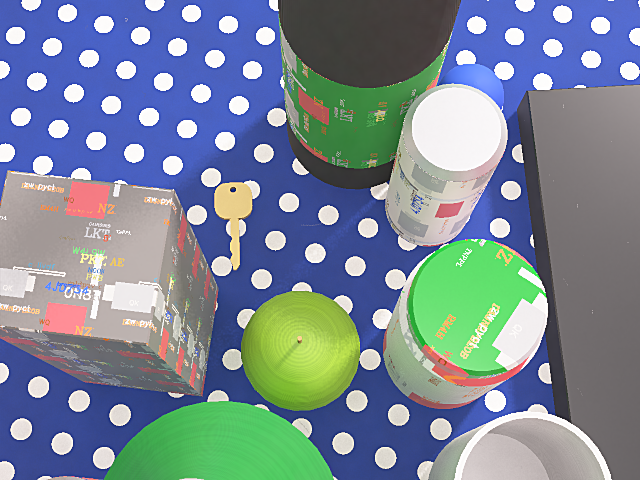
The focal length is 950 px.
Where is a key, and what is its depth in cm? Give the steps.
Pixel: (233, 212)
Edges: (231, 183), (238, 267)
Span in pixels = √((238 - 231)² + (267 - 183)²) = 84 px
Actual span ≈ 5.5 cm
Distance = focal length × actual span / span in pixels = 950 × 5.5 / 84 = 62.2 cm
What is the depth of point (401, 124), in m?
0.521
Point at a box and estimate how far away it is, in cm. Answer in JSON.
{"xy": [105, 282], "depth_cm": 39.3}
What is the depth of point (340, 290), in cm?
59.3
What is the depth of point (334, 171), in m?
0.585
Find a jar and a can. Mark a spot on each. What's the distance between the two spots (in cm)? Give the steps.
Jar: at (464, 323), depth ≈ 44.6 cm
Can: at (443, 162), depth ≈ 47.4 cm
Difference in the image plane ≈ 7.8 cm
Depth difference = 47.4 - 44.6 = 2.8 cm
Total distance = √(difference in the image plane² + depth difference²) = √(7.8² + 2.8²) = 8.3 cm
